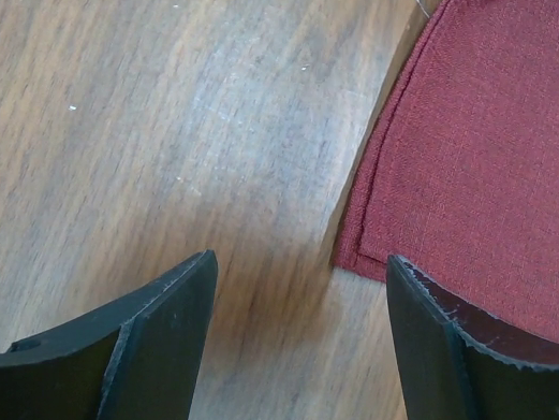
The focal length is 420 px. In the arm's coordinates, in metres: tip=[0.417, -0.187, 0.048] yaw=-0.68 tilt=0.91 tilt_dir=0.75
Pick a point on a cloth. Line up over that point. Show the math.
Cloth: at (508, 173)
Spot straight below the gripper: (289, 256)
Gap right in the image ≈ 0.107 m
Gap up in the image ≈ 0.039 m
Image right, in the arm's axes = (cos(yaw), sin(yaw)) = (cos(-0.68), sin(-0.68)) = (0.778, -0.629)
Image up, in the arm's axes = (-sin(yaw), cos(yaw)) = (0.629, 0.778)
Move = gap right · image right + gap up · image up = 0.107 · (0.778, -0.629) + 0.039 · (0.629, 0.778) = (0.108, -0.037) m
Goal = tip + move = (0.417, -0.187) + (0.108, -0.037) = (0.525, -0.224) m
Length of the move = √(0.108² + (-0.037)²) = 0.114 m
Already lined up (within 0.02 m)? 0.114 ≥ 0.02, so no
